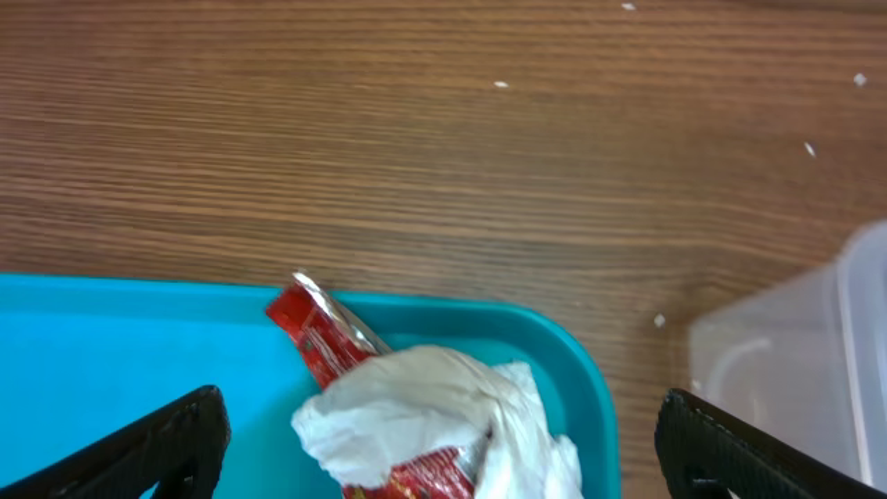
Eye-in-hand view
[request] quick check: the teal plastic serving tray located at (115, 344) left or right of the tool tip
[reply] left
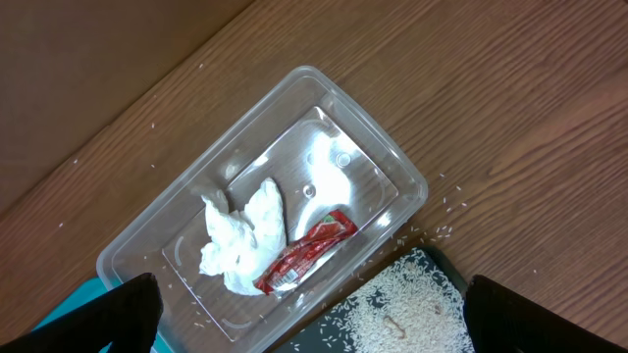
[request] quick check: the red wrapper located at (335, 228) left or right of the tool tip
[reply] right
